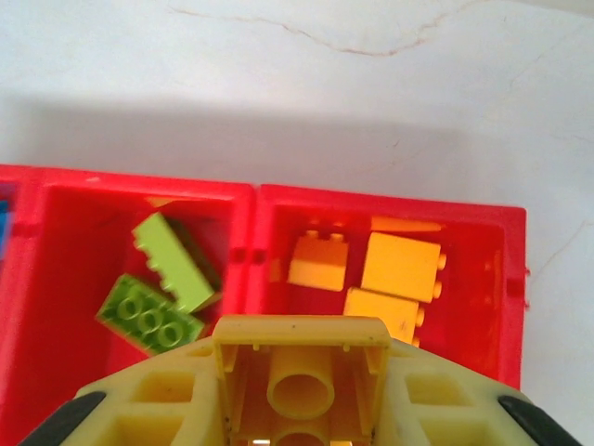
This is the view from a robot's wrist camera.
the orange-yellow brick at pixel (301, 376) depth estimate (millimetres): 71
real distance the spot at (383, 137) to the orange-yellow brick at pixel (301, 376) (millimetres): 209
d(the spot at (500, 203), the spot at (100, 281)) (millimetres): 265
viewer distance to the spot at (501, 217) (millimetres): 157
